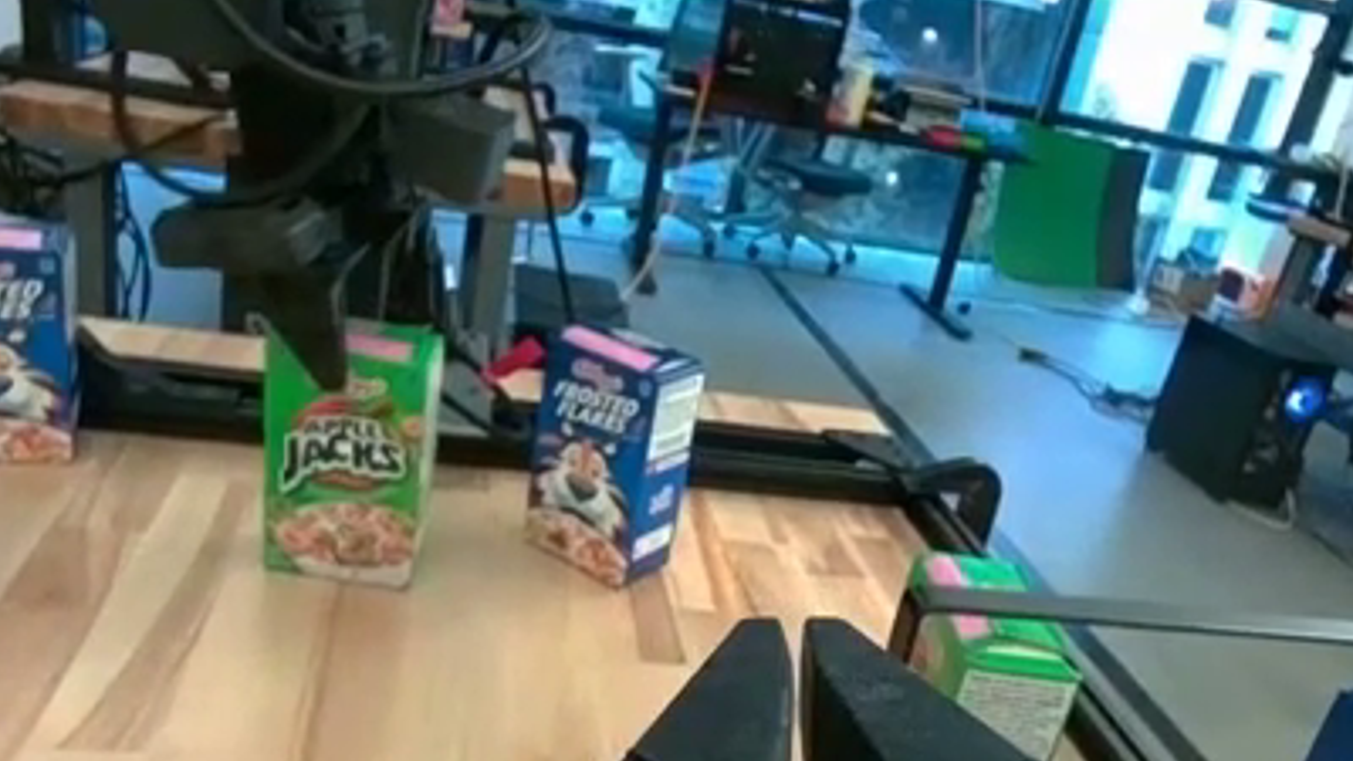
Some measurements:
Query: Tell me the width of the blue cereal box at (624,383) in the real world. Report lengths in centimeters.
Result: 8.0 cm.
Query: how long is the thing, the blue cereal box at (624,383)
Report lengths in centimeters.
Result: 12.8 cm.
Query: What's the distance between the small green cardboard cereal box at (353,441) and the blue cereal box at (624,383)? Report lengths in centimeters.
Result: 13.2 cm.
